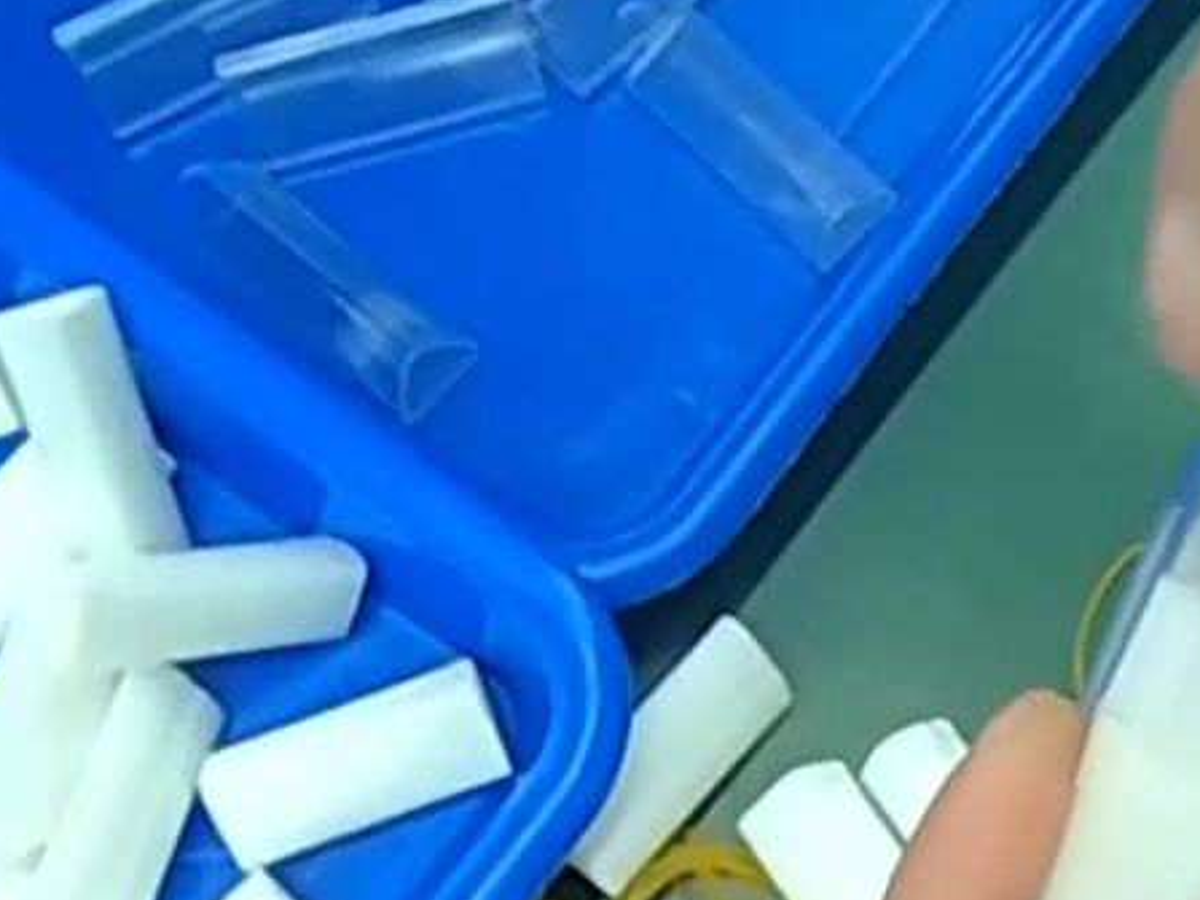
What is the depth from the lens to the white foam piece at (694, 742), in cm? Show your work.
Opposite edges: (765, 649), (573, 868)
Physical span parallel to the image plane ≈ 4.7 cm
Apparent span = sqrt((765 - 573)^2 + (868 - 649)^2) = 291 px
Focal length ≈ 2010 px
Depth = focal length * physical span / apparent span = 2010 * 4.7 / 291 = 32.5 cm
